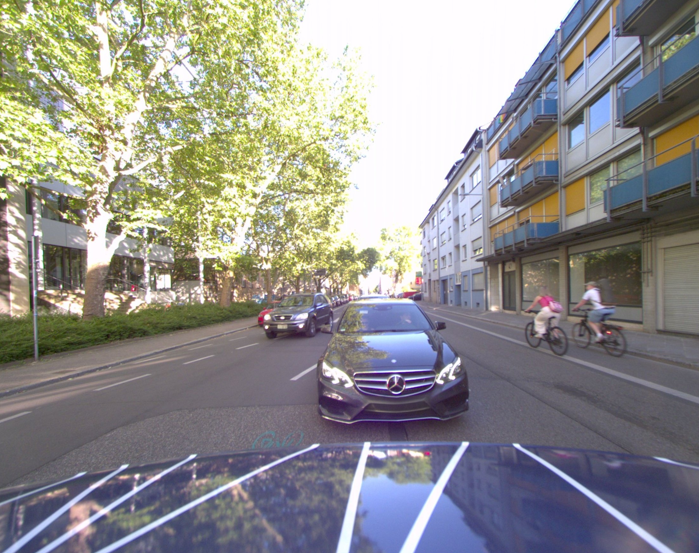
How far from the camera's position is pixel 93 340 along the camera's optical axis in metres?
9.61

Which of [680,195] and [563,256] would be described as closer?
[680,195]

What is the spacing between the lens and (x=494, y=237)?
19.9m

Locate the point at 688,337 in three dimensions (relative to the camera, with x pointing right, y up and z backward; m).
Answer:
(9.37, -1.68, -7.28)

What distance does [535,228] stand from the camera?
12656mm

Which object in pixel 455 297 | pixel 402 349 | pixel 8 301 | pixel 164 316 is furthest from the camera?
pixel 455 297

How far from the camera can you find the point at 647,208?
281 inches

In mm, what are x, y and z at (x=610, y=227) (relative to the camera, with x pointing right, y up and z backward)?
(8524, 1582, -9007)

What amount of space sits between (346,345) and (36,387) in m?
6.83

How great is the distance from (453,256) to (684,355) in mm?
24350

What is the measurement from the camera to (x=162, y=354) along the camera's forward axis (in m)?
9.54

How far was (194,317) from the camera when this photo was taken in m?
15.2

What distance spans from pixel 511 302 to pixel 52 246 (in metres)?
30.9

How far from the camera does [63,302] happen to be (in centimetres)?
1627

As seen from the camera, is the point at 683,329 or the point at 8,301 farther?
the point at 8,301

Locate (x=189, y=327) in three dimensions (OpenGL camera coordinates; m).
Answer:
(-7.58, -2.50, -14.35)

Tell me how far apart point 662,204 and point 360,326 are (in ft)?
26.8

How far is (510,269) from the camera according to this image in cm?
1768

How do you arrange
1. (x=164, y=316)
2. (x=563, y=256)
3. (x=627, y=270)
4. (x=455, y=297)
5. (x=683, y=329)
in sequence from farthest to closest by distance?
(x=455, y=297) > (x=627, y=270) > (x=164, y=316) > (x=563, y=256) > (x=683, y=329)

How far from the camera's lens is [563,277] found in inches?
488

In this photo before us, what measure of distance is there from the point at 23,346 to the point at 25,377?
1.52 m

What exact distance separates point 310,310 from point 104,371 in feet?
20.2

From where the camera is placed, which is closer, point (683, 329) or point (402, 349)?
point (402, 349)
